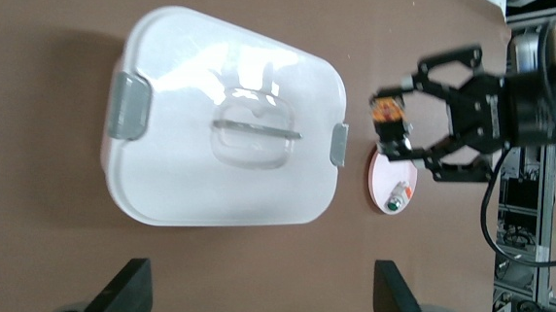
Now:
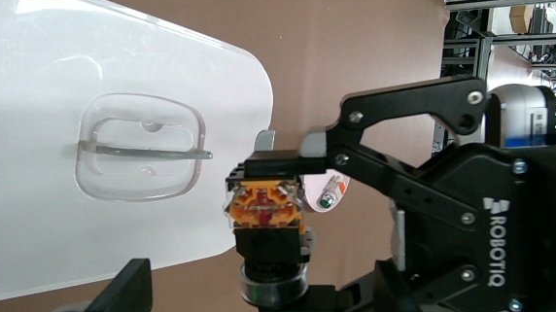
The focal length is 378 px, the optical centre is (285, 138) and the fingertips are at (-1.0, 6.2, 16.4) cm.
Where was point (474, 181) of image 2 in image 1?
[481, 90]
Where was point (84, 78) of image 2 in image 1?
[217, 76]
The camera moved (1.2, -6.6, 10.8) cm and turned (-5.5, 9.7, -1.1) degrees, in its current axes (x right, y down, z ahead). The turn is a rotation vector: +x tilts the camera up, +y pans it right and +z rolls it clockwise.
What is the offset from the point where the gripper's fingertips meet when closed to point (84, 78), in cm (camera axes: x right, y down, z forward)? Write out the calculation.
Same point in image 1: (217, 76)
Lens distortion: small
With the camera's turn undone = (217, 76) rotated by (5.5, -9.7, 1.1) degrees = (148, 32)
Shift in x = 148 − 84 = 64 px
Pixels from centre = 148 − 285 = -137 px
Depth = (focal length × move right − pixels from centre × move ahead) ÷ shift = (378 × 1.2 − (-137) × 10.8) ÷ 64 = (453.6 − (-1479.6)) ÷ 64 = 1933.2 ÷ 64 = 30.2 cm
Right of the camera ≈ -16.3 cm
Down from the camera ≈ -4.8 cm
From the fingertips = (right, down, depth) − fingertips = (-16.3, -4.8, 30.2) − (-1.0, 6.2, 16.4) = (-15.3, -11.0, 13.8) cm
Between the fingers? no
